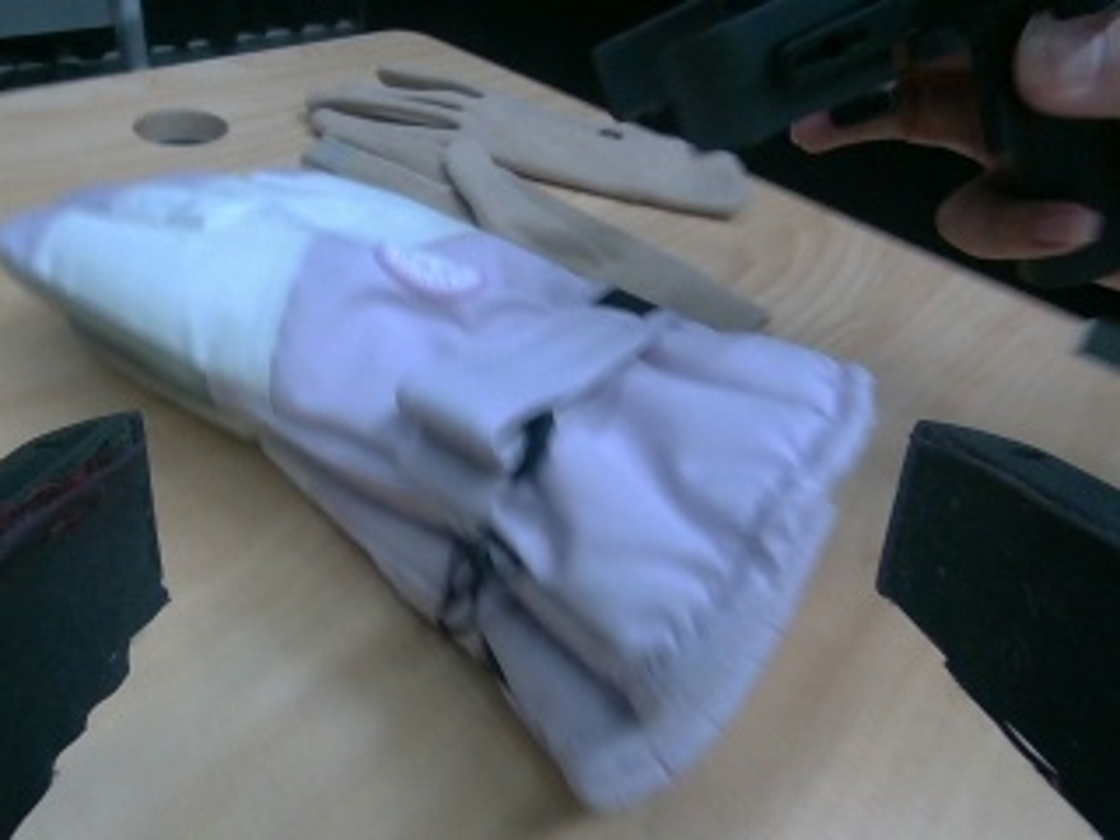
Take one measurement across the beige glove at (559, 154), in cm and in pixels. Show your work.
Real size ≈ 24.4 cm
Edge pixels: (315, 93), (745, 202)
Size in the image = √((745 − 315)² + (202 − 93)²) = 444 px
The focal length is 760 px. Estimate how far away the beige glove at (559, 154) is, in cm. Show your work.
Depth = focal length × real size / size in the image = 760 × 24.4 / 444 = 41.8 cm
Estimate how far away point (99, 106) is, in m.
0.418
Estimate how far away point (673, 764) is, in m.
0.159
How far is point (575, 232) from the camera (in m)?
0.344
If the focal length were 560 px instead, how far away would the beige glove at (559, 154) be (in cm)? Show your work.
Depth = focal length × real size / size in the image = 560 × 24.4 / 444 = 30.8 cm
